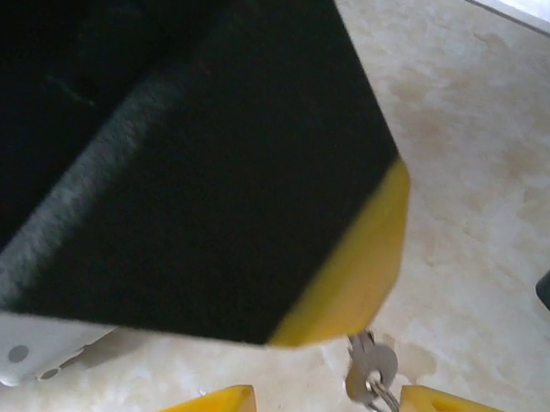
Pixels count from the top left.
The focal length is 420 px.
how far should the hand go to the side and up or down to be in front of the key at [370, 370]
Roughly is fine. Don't use digits.
=> right by ten millimetres / up by one millimetre
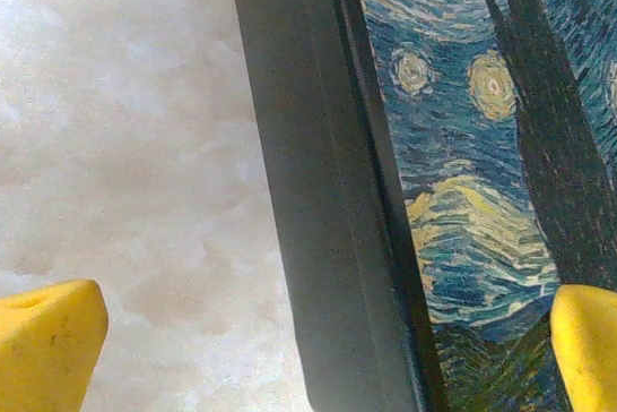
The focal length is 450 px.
how far should the hand go to the side and up or down to be in front of the tin at [330, 209]
Roughly is fine. Don't use digits.
=> right by one millimetre / up by ten millimetres
